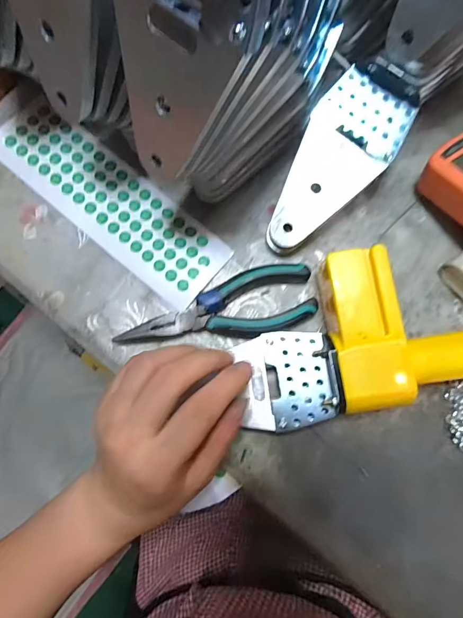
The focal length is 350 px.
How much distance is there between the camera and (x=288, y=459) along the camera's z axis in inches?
10.67

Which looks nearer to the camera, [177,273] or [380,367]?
[380,367]

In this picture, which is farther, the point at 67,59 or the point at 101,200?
the point at 101,200

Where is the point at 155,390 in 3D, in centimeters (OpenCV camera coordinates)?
(-4.0, 4.4, 18.5)

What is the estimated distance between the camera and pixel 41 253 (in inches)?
11.52

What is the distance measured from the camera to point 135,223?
29.7 cm

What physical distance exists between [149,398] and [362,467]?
185mm

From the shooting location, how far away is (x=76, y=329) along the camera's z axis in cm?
28.2

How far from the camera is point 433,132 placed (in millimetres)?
325

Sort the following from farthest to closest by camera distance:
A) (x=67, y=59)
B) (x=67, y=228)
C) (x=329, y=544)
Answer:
(x=67, y=228)
(x=329, y=544)
(x=67, y=59)

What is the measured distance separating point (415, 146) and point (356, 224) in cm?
9.9

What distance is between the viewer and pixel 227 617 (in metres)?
0.227

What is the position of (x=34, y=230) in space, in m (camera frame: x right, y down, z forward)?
(-0.165, -0.066, 0.292)

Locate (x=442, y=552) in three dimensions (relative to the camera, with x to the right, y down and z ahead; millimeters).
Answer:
(161, 186, 265)

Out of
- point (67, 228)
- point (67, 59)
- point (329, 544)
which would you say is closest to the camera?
point (67, 59)

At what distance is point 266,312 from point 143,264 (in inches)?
4.30

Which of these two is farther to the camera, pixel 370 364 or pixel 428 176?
pixel 428 176

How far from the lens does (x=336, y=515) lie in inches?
10.41

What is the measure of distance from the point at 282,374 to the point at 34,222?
0.784ft

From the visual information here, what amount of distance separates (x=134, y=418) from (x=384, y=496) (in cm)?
20.8

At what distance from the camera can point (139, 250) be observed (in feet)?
0.954

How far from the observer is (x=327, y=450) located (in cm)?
27.2

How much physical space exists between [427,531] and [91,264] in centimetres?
34.0
